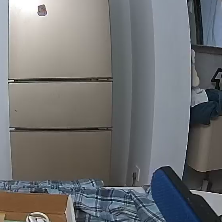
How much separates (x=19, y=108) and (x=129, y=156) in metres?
0.951

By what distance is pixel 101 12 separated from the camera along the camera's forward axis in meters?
1.160

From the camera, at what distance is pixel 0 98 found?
1.593m

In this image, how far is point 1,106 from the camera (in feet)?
5.254

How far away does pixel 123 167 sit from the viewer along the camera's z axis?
1839 mm

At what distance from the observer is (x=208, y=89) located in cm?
146.4

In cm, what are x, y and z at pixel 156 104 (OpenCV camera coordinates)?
(25.4, -3.4, 135.5)

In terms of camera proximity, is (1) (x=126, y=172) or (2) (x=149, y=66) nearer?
(2) (x=149, y=66)

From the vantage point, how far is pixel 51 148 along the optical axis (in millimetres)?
1197

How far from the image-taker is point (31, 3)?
1.088m

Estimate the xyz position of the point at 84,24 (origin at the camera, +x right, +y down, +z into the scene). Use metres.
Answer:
(-0.120, -0.427, 1.151)

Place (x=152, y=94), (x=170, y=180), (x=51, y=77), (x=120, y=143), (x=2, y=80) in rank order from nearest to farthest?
(x=170, y=180)
(x=51, y=77)
(x=152, y=94)
(x=2, y=80)
(x=120, y=143)

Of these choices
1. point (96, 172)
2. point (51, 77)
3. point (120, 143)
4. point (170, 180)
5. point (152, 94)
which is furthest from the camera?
point (120, 143)

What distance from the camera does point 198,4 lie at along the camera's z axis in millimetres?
1887

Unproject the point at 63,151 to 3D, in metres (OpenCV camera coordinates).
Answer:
(-0.235, 0.207, 1.210)

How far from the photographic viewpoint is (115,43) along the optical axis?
5.617 ft

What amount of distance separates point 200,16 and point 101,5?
1.155 m

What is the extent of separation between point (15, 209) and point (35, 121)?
832 millimetres

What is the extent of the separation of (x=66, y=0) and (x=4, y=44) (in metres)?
0.688

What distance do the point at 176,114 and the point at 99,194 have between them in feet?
3.354

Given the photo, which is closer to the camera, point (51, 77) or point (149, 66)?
point (51, 77)

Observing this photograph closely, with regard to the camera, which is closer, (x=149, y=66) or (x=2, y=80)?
(x=149, y=66)

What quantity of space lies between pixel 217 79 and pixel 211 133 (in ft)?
1.899
